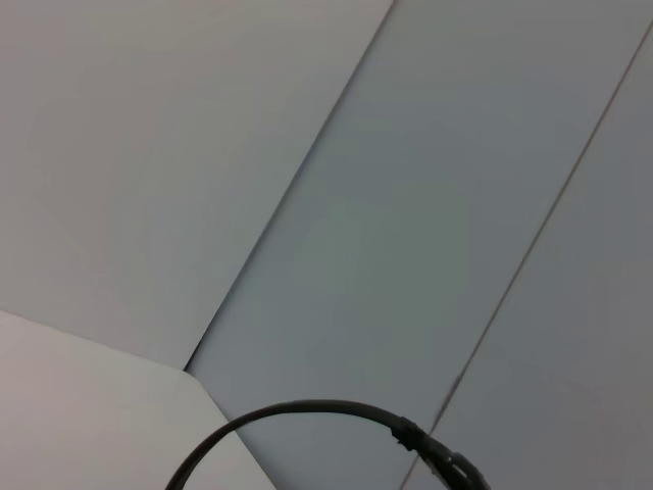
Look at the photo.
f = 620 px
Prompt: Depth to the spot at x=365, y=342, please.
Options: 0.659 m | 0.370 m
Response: 0.659 m

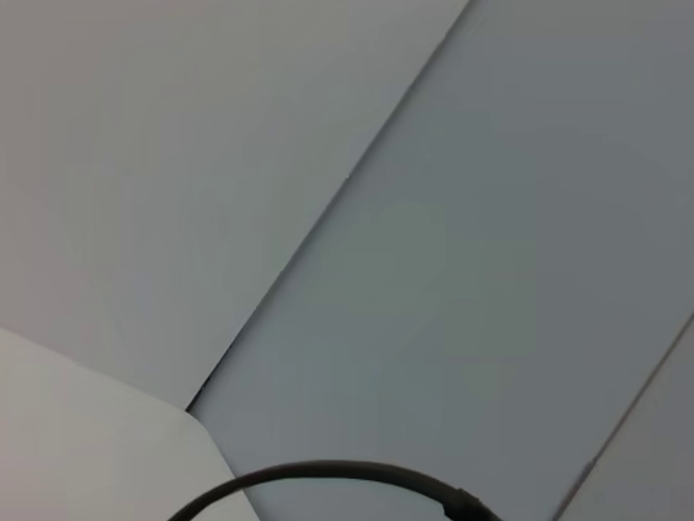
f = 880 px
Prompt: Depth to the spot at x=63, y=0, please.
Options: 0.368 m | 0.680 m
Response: 0.680 m

